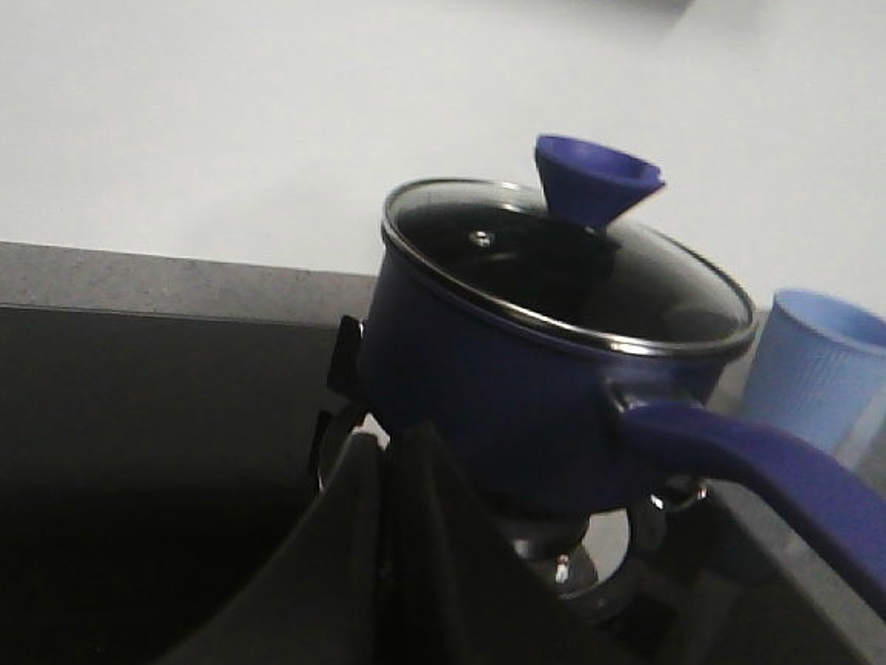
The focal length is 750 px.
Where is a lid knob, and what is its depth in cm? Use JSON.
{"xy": [595, 183], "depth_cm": 29.9}
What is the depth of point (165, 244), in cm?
56.5
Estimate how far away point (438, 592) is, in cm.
7.3
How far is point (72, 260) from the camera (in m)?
0.533
